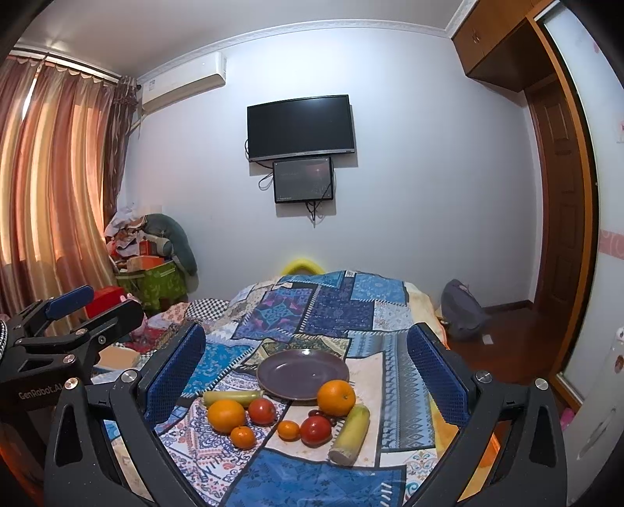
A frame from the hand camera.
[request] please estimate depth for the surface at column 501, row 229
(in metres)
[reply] 1.47 m
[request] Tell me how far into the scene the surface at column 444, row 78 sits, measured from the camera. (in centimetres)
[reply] 128 cm
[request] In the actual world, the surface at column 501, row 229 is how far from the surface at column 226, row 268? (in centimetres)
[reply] 225 cm
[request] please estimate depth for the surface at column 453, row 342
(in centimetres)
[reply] 137 cm
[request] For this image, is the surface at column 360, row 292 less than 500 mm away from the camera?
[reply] nope
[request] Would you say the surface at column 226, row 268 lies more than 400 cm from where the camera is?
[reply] nope
